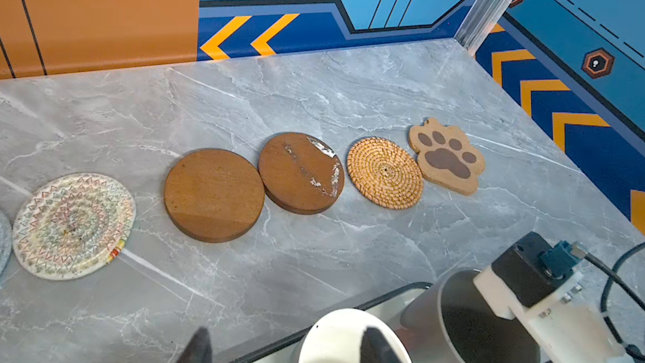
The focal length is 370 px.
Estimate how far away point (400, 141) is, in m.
0.546
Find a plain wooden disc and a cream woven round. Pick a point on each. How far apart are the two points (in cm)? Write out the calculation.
Plain wooden disc: at (214, 189), depth ≈ 40.9 cm
Cream woven round: at (383, 168), depth ≈ 49.8 cm
Difference in the image plane ≈ 21.0 cm
Depth difference = 49.8 - 40.9 = 8.9 cm
Straight-line distance = sqrt(difference in the image plane^2 + depth difference^2) = sqrt(21.0^2 + 8.9^2) = 22.8 cm
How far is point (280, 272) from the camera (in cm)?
38.1
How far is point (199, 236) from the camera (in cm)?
37.4
